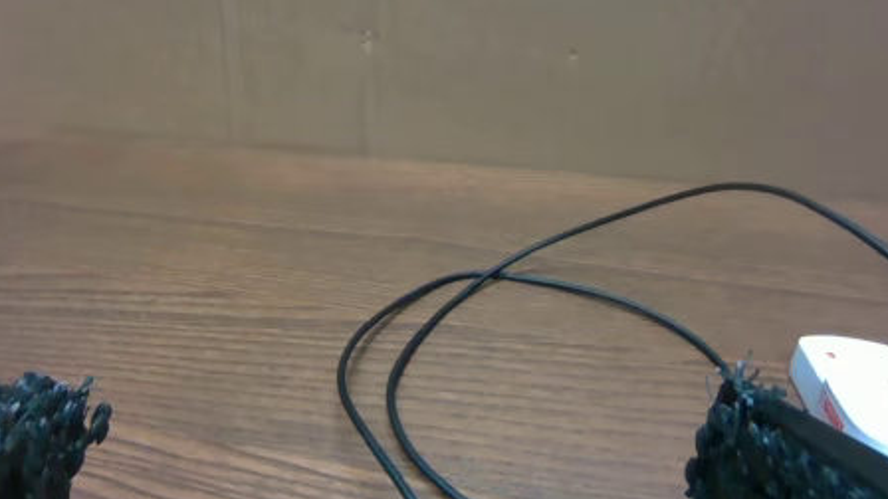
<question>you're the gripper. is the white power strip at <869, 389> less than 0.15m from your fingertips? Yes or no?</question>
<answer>no</answer>
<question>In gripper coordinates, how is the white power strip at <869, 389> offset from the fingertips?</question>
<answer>0.212m to the right, 0.136m down, 0.151m forward</answer>
